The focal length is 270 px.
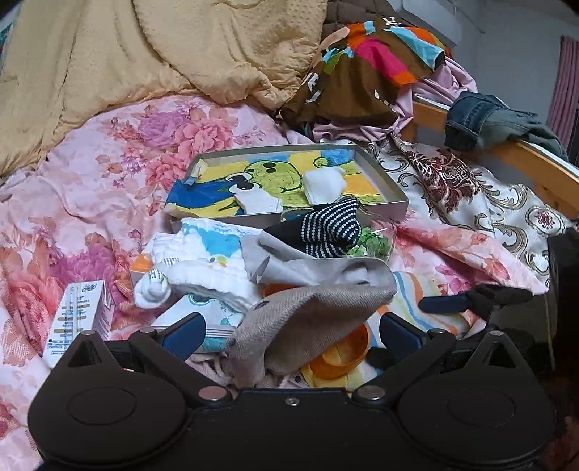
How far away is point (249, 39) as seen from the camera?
0.709m

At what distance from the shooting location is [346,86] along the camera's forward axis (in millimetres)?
560

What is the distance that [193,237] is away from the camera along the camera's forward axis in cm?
25.1

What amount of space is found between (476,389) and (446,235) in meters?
0.349

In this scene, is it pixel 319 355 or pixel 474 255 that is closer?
pixel 319 355

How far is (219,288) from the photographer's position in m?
0.205

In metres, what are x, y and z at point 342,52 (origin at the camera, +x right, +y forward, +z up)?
(0.138, 0.594, 0.545)

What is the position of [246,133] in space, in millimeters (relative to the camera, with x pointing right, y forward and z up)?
(-116, 636, 295)

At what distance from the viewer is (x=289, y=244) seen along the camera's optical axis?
268 mm

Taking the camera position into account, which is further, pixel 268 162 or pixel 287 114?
pixel 287 114

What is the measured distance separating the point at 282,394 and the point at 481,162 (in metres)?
0.602

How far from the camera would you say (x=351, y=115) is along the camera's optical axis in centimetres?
56.1

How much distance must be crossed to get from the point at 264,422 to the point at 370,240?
0.907ft

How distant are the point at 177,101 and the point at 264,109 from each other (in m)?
0.249

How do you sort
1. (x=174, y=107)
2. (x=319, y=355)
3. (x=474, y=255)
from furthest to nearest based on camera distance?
(x=174, y=107) → (x=474, y=255) → (x=319, y=355)

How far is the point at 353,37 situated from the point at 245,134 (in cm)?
43.3

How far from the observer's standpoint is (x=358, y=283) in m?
0.224

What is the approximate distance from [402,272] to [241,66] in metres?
0.708

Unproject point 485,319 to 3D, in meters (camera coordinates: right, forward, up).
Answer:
(0.168, 0.187, -0.060)

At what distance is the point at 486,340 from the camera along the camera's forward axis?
76 mm

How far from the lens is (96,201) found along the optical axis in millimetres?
379

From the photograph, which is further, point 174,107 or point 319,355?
point 174,107

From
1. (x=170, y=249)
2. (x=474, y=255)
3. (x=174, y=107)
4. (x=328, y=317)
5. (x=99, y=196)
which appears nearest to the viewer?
(x=328, y=317)
